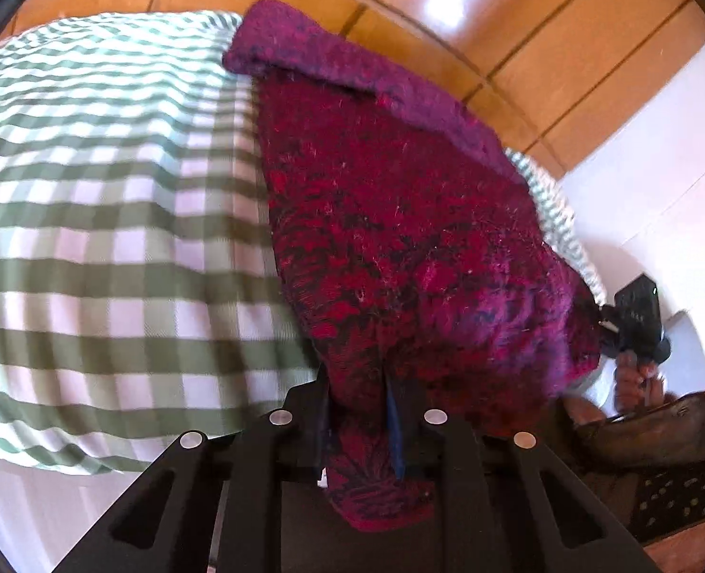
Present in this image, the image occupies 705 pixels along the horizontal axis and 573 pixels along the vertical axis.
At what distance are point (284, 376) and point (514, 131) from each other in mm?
984

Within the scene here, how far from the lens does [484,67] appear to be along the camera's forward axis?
527mm

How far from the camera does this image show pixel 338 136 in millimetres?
184

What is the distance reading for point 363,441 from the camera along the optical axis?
0.094m

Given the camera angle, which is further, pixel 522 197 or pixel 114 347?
pixel 522 197

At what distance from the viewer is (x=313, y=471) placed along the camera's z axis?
2.39 inches

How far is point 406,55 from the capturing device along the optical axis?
0.489 m

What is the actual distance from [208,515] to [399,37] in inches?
27.91

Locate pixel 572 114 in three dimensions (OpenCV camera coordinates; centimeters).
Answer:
(73.9, -59.2, 66.2)

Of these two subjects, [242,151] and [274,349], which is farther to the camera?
[242,151]

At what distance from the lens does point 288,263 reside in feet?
0.366

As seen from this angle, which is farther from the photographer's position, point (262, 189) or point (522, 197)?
point (522, 197)

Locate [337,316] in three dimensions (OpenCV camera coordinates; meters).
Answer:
(-0.006, 0.011, 0.105)

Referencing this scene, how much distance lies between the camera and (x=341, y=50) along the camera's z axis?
242 mm

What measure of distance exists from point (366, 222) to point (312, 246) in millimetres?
35

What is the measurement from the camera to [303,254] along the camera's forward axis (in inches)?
4.46

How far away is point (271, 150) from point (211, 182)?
0.042 metres

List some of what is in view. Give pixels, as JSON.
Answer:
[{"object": "white wall", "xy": [668, 186]}, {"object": "green-and-white checked bedspread", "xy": [96, 238]}]
